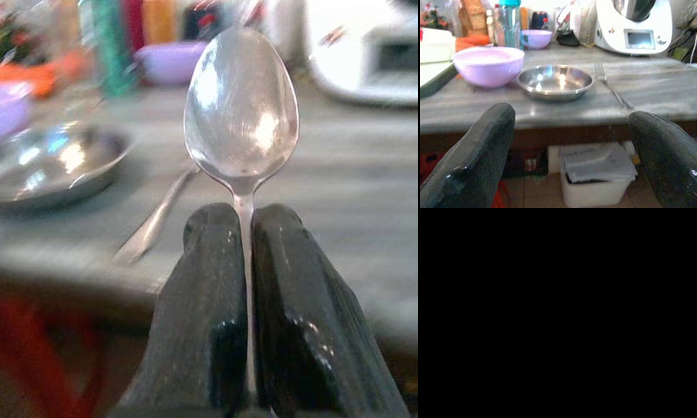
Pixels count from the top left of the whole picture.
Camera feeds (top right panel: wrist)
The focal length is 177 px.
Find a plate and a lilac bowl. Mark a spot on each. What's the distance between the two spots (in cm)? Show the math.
Plate: at (554, 81), depth ≈ 40.4 cm
Lilac bowl: at (488, 65), depth ≈ 31.4 cm
Difference across the image ≈ 11.8 cm
Depth difference = 40.4 - 31.4 = 9.0 cm
Distance = √(difference across the image² + depth difference²) = √(11.8² + 9.0²) = 14.8 cm
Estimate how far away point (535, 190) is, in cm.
88.5
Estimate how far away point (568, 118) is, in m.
0.29
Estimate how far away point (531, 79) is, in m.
0.39
